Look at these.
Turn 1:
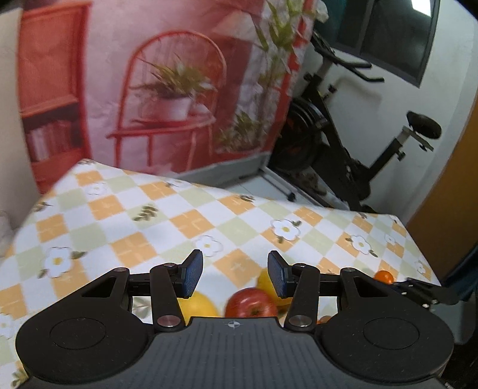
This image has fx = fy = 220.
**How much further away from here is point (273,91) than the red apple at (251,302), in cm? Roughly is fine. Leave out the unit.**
81

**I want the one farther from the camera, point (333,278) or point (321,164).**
point (321,164)

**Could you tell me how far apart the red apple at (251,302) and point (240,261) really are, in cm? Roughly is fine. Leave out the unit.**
11

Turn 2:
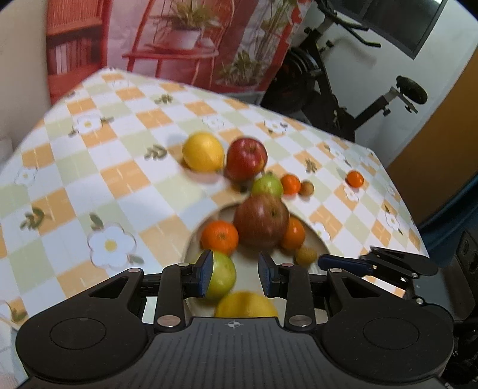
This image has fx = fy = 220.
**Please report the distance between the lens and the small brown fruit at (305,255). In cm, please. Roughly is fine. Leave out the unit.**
27

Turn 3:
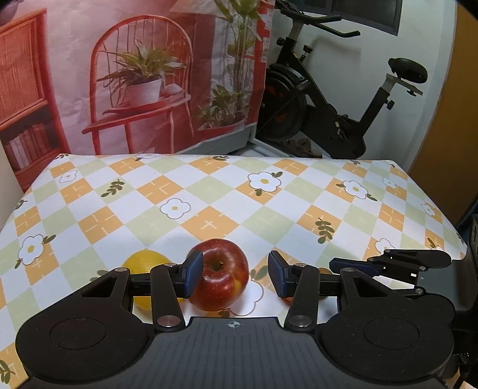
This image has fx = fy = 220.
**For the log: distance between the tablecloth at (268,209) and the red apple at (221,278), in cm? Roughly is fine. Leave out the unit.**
17

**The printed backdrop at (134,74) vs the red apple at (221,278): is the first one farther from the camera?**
yep

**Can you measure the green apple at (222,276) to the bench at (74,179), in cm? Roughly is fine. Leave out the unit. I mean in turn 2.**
23

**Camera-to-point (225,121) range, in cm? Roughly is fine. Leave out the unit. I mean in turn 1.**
96

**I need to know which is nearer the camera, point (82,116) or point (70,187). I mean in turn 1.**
point (70,187)

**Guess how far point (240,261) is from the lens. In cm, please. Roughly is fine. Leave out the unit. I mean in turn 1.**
33

